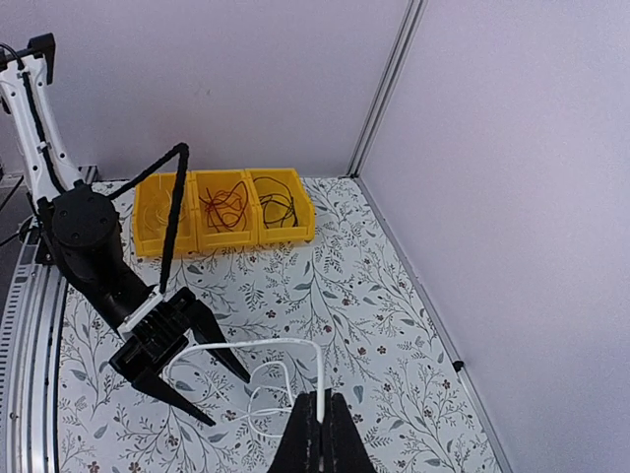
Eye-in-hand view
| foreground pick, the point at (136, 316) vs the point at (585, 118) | The point at (136, 316). |
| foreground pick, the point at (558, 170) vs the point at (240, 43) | The point at (558, 170). |
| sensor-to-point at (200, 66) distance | 25.5 in. |
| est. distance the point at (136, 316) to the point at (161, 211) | 21.2 in. |
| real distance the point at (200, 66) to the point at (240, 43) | 4.0 in. |
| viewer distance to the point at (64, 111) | 23.6 in. |
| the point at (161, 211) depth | 26.4 in. |
